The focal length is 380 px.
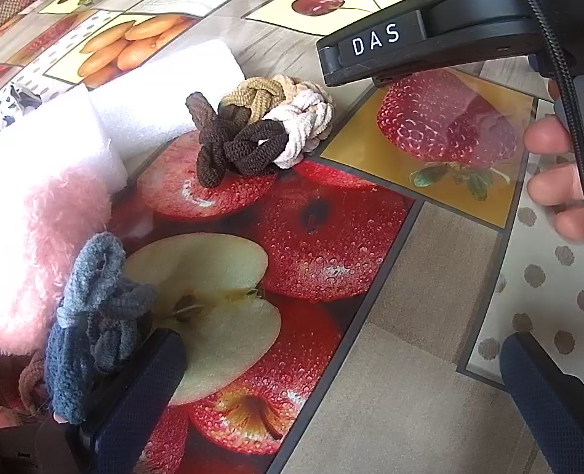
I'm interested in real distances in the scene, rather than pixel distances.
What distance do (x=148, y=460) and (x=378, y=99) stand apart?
18.7cm

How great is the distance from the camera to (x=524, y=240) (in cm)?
12.9

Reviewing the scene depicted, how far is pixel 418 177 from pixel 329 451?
11.2 cm

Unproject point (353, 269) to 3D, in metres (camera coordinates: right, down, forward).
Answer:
(0.022, 0.012, 0.133)

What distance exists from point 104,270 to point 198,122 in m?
0.084

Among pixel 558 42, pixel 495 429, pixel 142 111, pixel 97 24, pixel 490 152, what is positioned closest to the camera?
pixel 558 42

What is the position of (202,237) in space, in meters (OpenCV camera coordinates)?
(-0.036, 0.000, 0.148)

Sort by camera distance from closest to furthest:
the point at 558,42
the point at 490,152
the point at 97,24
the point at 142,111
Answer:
the point at 558,42
the point at 490,152
the point at 142,111
the point at 97,24

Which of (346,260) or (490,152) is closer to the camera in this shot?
(346,260)

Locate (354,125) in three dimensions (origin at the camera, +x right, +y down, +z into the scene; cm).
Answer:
(2.9, -5.3, 17.3)

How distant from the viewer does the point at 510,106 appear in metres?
0.172

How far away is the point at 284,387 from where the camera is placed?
0.113 metres

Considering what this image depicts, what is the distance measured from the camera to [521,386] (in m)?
0.085

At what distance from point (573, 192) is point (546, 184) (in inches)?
0.49

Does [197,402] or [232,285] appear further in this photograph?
[232,285]

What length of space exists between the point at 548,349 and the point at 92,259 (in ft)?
0.476

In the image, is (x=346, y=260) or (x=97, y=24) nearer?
(x=346, y=260)

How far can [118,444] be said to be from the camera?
0.233 feet

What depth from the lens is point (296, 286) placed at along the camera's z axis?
132 millimetres

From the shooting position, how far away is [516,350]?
9.2cm

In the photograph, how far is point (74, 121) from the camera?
14.1 centimetres

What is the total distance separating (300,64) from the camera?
8.19 inches

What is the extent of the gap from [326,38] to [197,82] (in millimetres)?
85
